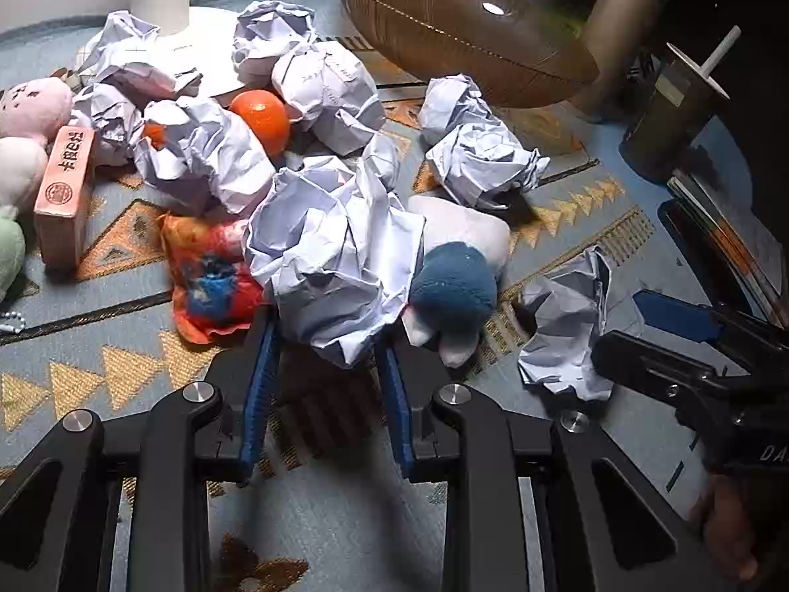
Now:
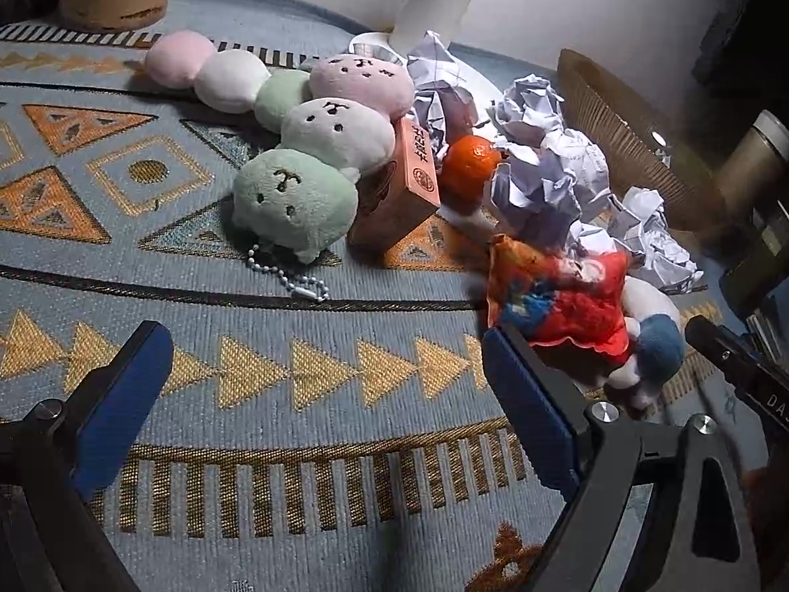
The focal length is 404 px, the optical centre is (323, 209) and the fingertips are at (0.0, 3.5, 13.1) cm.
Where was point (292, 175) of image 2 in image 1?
out of view
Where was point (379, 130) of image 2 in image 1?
[20, 160]
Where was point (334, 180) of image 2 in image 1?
out of view
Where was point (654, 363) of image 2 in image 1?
[443, 313]
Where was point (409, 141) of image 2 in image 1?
[55, 155]
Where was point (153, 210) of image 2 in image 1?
out of view
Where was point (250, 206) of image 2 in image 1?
out of view
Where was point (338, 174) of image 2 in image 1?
out of view
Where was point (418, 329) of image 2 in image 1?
[107, 337]
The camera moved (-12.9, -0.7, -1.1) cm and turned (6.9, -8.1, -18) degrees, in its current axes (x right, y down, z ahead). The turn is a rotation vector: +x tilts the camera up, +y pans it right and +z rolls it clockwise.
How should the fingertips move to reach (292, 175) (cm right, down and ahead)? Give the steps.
Same point in image 1: out of view, so can't triangulate
Depth by eye ≈ 16.1 cm
Right of the camera = (x - centre x) · depth / focal length = (292 - 323) · 16.1 / 404 = -1.2 cm
Down from the camera = (y - centre y) · depth / focal length = (175 - 209) · 16.1 / 404 = -1.4 cm
From the fingertips = (right, down, depth) - fingertips = (-1.2, -1.4, 16.1) - (0.0, 3.5, 13.1) = (-1.2, -4.9, 3.0) cm
Would closing now pinch that exact spot? no
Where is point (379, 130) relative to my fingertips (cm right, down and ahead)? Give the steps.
Same point in image 1: (20, 160)
Lens distortion: too large to triangulate
Depth by eye ≈ 17.4 cm
Right of the camera = (x - centre x) · depth / focal length = (379 - 323) · 17.4 / 404 = 2.4 cm
Down from the camera = (y - centre y) · depth / focal length = (130 - 209) · 17.4 / 404 = -3.4 cm
From the fingertips = (right, down, depth) - fingertips = (2.4, -3.4, 17.4) - (0.0, 3.5, 13.1) = (2.4, -6.9, 4.3) cm
Would closing now pinch that exact spot? no
